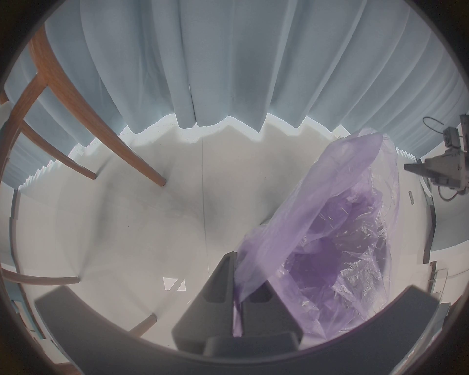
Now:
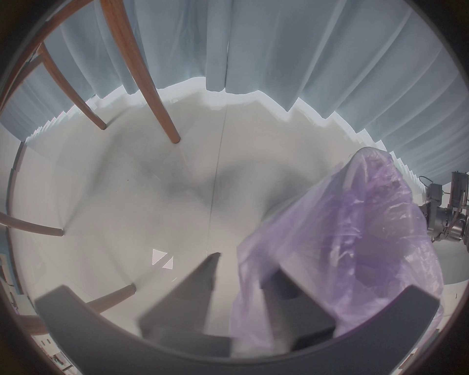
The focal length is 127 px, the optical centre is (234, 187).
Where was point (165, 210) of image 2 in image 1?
[167, 244]
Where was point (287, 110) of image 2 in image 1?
[258, 129]
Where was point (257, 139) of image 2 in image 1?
[235, 164]
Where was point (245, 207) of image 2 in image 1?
[234, 229]
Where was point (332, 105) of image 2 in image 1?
[302, 112]
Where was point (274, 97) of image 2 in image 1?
[244, 118]
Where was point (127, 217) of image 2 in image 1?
[136, 255]
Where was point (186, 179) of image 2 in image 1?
[179, 214]
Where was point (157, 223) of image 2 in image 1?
[163, 256]
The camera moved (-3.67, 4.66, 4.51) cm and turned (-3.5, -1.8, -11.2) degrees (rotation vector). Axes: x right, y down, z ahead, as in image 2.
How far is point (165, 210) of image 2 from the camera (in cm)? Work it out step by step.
Same point in image 1: (167, 244)
Lens distortion: too large to triangulate
Depth ≈ 27.9 cm
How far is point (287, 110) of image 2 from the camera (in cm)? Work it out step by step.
Same point in image 1: (258, 129)
Lens distortion: too large to triangulate
Depth ≈ 37.2 cm
